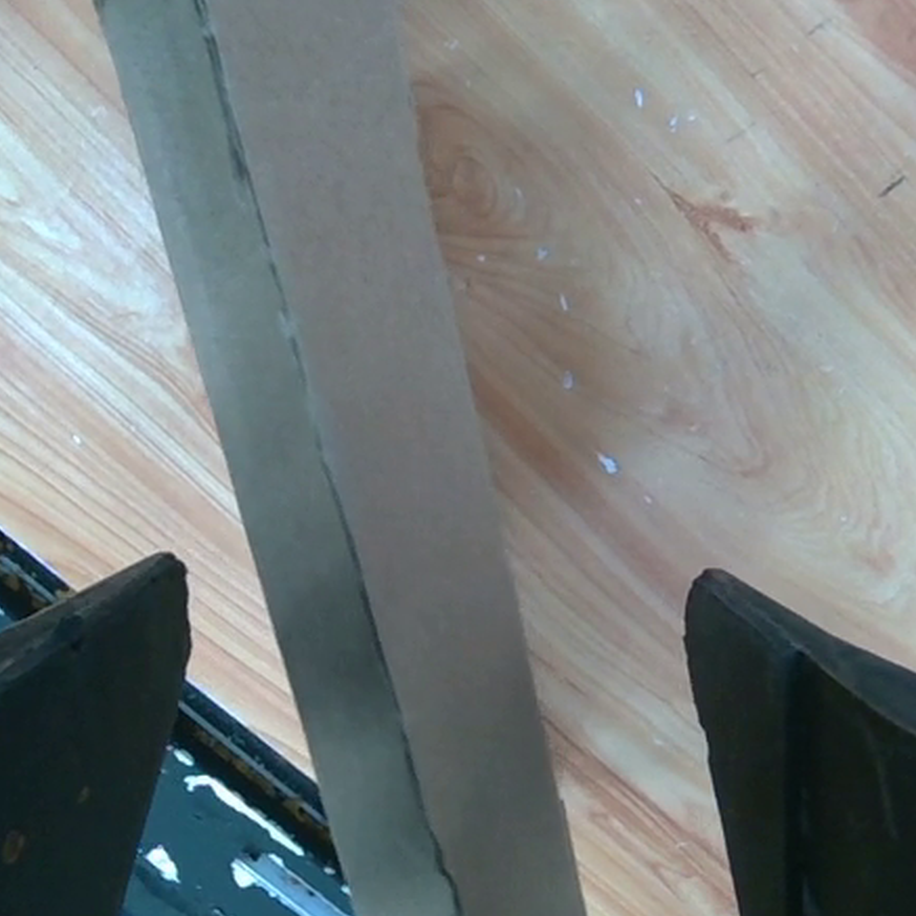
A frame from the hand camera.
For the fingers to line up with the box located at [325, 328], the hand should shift 0.5 in to the left.
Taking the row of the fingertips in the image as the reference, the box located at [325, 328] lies above it.
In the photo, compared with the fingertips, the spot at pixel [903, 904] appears lower.
